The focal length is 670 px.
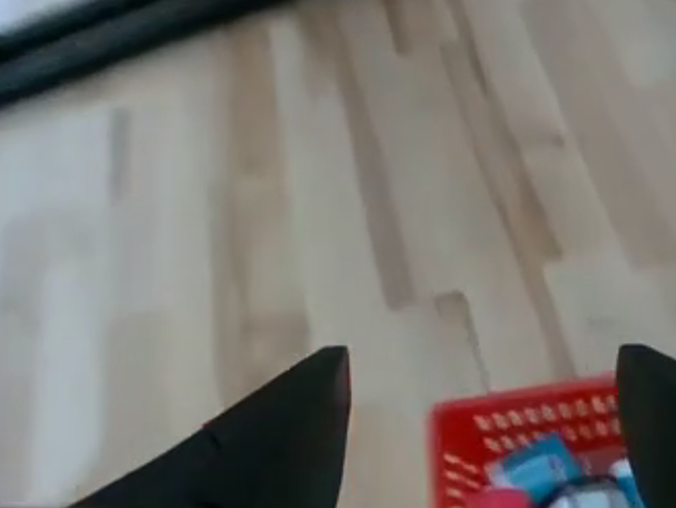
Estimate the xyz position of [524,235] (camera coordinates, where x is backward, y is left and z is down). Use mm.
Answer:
(-352, -102, -10)

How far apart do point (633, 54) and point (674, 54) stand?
2.3cm

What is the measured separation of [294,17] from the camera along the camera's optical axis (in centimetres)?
49.7

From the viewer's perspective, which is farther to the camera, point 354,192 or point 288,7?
point 288,7

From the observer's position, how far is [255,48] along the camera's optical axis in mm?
496

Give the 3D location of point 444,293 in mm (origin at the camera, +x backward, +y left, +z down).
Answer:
(-353, -58, 21)

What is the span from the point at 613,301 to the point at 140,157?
0.333 m

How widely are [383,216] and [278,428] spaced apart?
32.0cm

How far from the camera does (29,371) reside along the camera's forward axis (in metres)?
0.431

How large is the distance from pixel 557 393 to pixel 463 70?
0.239 metres

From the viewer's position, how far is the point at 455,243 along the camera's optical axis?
36.5cm

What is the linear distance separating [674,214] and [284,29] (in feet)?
1.006

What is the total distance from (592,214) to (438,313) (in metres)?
0.098

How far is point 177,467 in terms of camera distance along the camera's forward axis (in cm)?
6.8

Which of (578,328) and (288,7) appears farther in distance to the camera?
(288,7)

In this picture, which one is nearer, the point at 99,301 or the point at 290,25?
the point at 99,301

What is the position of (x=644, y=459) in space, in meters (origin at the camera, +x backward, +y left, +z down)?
(-0.089, -0.043, 0.029)

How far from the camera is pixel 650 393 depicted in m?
0.087

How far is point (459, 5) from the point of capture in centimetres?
44.6

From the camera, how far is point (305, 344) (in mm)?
371

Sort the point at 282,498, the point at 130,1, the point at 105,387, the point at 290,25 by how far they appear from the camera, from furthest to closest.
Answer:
the point at 130,1, the point at 290,25, the point at 105,387, the point at 282,498

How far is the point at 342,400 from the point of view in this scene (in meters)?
0.097

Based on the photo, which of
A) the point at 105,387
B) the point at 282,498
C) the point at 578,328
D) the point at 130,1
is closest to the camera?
the point at 282,498
